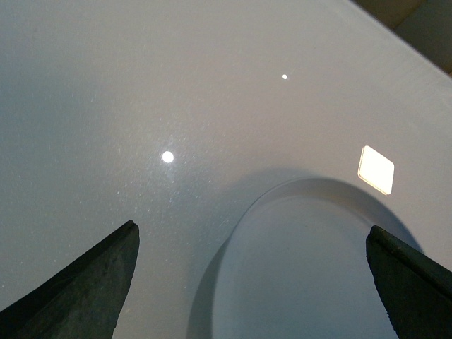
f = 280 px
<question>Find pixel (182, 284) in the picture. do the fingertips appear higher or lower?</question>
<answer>Higher</answer>
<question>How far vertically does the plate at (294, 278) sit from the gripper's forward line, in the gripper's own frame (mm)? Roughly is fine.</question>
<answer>Down by 118 millimeters</answer>
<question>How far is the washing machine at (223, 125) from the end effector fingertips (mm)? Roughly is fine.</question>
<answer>189 millimeters</answer>
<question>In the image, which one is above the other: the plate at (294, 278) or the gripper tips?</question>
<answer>The gripper tips</answer>
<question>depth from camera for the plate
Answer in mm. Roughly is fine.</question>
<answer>227 millimeters</answer>
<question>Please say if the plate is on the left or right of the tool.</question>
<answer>Right</answer>
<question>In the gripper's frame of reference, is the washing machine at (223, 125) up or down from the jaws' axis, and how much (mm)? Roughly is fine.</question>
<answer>Down by 28 millimeters</answer>
